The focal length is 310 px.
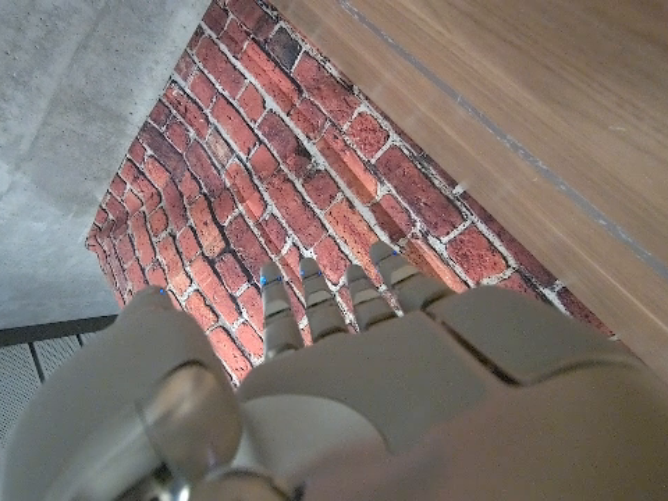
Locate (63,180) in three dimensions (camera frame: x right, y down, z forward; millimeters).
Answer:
(-882, -211, 895)

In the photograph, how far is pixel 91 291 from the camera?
52.27 inches

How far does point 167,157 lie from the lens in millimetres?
856

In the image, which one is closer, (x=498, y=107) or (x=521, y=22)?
(x=521, y=22)

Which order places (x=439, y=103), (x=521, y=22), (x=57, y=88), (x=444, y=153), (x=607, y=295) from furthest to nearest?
(x=57, y=88)
(x=444, y=153)
(x=607, y=295)
(x=439, y=103)
(x=521, y=22)

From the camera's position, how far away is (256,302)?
2.289 feet

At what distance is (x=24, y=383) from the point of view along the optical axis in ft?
3.515

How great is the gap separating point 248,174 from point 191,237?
0.214 meters

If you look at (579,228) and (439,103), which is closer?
(579,228)

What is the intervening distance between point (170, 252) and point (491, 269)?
2.410 ft

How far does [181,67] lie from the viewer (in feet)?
2.665

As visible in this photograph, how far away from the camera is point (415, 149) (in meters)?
0.605

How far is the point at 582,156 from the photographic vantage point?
0.789 ft

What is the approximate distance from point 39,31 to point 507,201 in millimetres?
1011

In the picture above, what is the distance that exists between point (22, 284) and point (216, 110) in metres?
1.050

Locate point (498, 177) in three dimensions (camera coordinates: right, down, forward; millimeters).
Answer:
(188, -78, 396)

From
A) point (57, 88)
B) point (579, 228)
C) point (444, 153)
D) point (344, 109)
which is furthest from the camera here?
point (57, 88)

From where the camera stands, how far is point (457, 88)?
0.309m

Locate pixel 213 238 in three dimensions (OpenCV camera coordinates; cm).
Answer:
(-30.3, -2.7, 73.5)

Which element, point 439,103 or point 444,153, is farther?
point 444,153

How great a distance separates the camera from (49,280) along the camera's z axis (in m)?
1.119

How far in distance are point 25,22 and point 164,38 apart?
0.315 metres

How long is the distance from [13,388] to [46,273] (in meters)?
0.433
